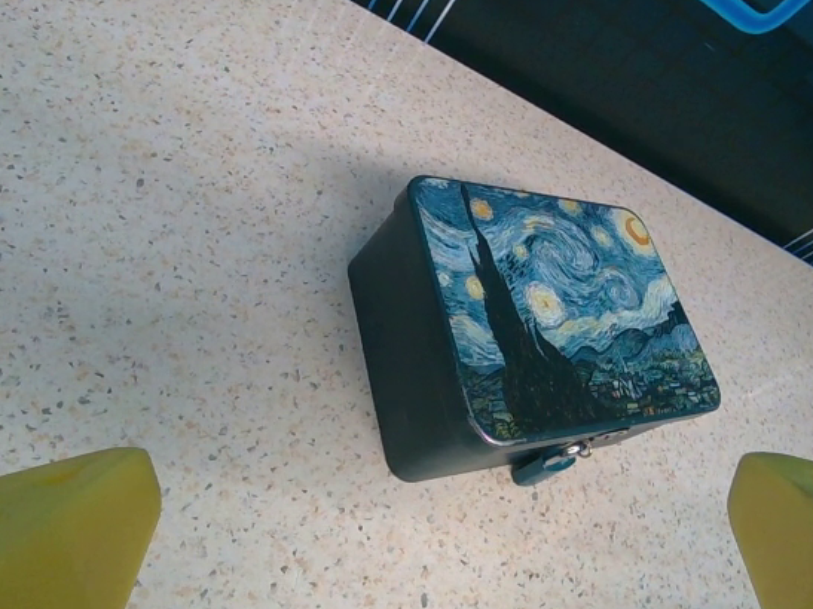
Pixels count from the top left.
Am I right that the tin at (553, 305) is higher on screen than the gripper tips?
Yes.
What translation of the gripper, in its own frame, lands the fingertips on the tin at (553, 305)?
You'd move 5.3 centimeters right, 6.9 centimeters down and 17.2 centimeters forward.
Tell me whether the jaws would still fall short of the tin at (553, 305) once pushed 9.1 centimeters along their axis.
Yes
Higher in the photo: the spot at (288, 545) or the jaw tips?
The jaw tips are higher in the photo.
